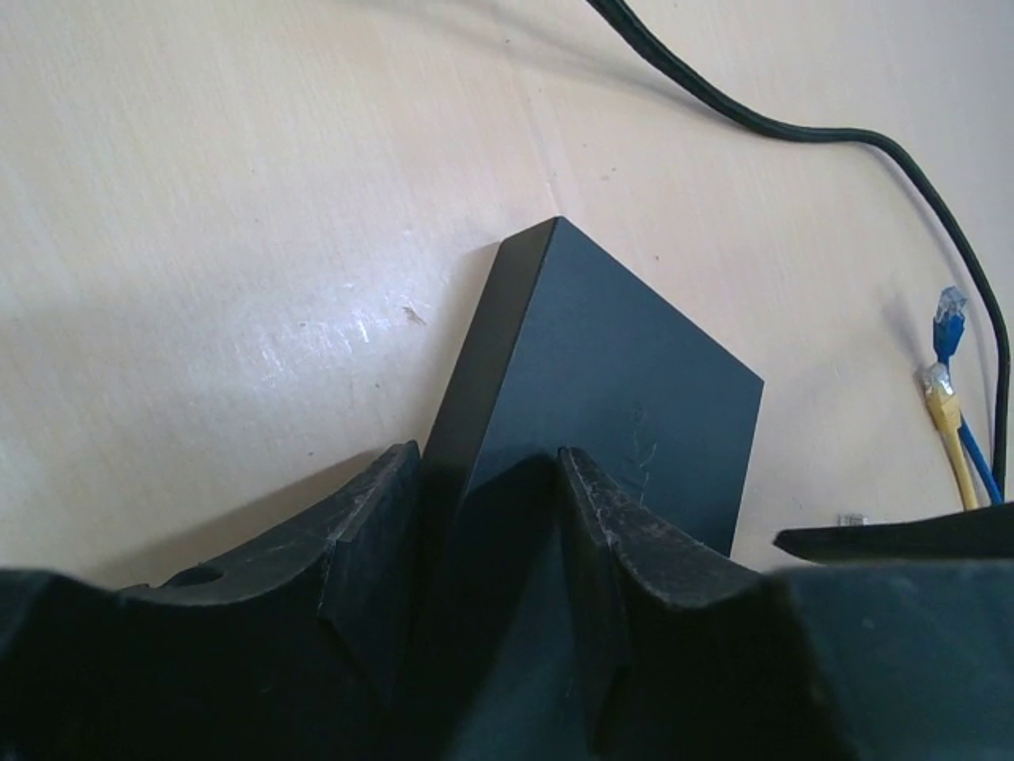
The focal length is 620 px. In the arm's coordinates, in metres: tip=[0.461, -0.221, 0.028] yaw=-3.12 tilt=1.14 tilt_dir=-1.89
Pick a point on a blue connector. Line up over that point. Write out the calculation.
Blue connector: at (949, 314)
Going straight down, the gripper lands at: (487, 457)
Gap right in the image ≈ 0.300 m
Gap up in the image ≈ 0.079 m
Image right, in the arm's axes = (cos(yaw), sin(yaw)) = (cos(-3.12), sin(-3.12)) = (-1.000, -0.022)
Image up, in the arm's axes = (-sin(yaw), cos(yaw)) = (0.022, -1.000)
Move = gap right * image right + gap up * image up = 0.300 * (-1.000, -0.022) + 0.079 * (0.022, -1.000) = (-0.298, -0.086) m
Goal = tip + move = (0.461, -0.221) + (-0.298, -0.086) = (0.163, -0.307) m
Length of the move = sqrt((-0.298)^2 + (-0.086)^2) = 0.310 m
Lined up before the move (within 0.02 m)? 0.310 >= 0.02, so no
